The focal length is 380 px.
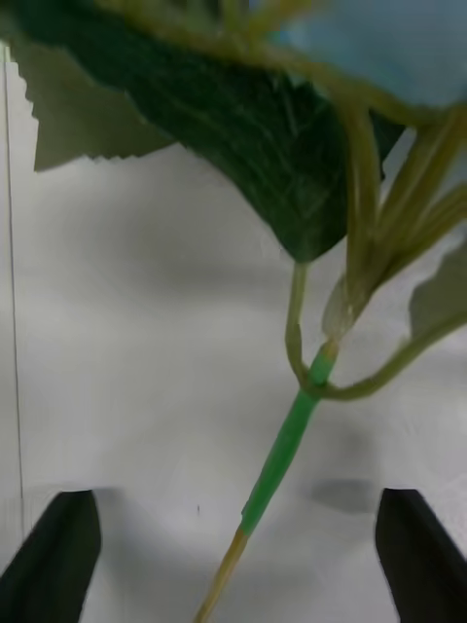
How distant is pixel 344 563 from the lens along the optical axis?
0.109 metres

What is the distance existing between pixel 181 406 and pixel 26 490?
51 mm

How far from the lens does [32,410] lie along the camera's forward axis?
105 mm

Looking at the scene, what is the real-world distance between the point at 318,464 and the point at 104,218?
0.290 ft

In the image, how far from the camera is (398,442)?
4.14 inches

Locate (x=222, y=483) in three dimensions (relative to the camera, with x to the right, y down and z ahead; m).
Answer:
(-0.002, 0.048, 0.107)

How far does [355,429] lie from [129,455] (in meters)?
0.063

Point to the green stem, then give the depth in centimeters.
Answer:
(282,458), 10.6 centimeters

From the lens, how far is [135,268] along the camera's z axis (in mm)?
101

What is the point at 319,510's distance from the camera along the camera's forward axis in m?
0.108

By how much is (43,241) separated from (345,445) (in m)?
0.098

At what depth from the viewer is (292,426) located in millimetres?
105

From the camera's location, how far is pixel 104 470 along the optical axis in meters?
0.107

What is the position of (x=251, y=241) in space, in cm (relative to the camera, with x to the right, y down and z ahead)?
(0.6, -1.8, 9.9)

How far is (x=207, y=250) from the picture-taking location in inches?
3.93
